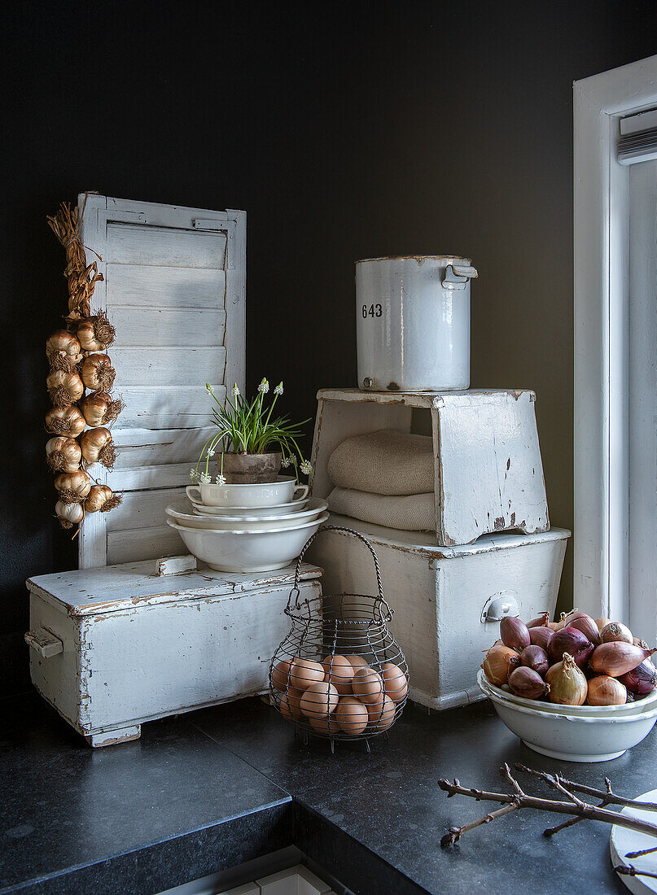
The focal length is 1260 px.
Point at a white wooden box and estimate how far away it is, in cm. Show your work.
Position in the image: (152, 640)
Endpoints: (32, 664), (316, 594)
Apparent size = sqrt((316 - 32)^2 + (664 - 594)^2) = 292 px
Actual size: about 42.7 cm
Distance = focal length * actual size / apparent size = 1260 * 42.7 / 292 = 184.3 cm
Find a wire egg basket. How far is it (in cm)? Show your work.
Position in the image: (339, 661)
Endpoints: (332, 526), (334, 749)
Apparent size = sqrt((334 - 332)^2 + (749 - 526)^2) = 223 px
Actual size: about 31.6 cm
Distance = focal length * actual size / apparent size = 1260 * 31.6 / 223 = 178.5 cm
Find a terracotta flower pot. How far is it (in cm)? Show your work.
Position in the image: (250, 468)
Endpoints: (218, 469), (279, 466)
Apparent size = sqrt((279 - 218)^2 + (469 - 466)^2) = 61 px
Actual size: about 9.6 cm
Distance = focal length * actual size / apparent size = 1260 * 9.6 / 61 = 198.3 cm
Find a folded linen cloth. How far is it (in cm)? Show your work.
Position in the image: (386, 508)
Endpoints: (326, 499), (435, 517)
Apparent size = sqrt((435 - 326)^2 + (517 - 499)^2) = 110 px
Actual size: about 17.3 cm
Distance = focal length * actual size / apparent size = 1260 * 17.3 / 110 = 198.2 cm
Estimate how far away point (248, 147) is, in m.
2.21
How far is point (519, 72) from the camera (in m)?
2.06
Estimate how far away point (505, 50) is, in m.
2.08
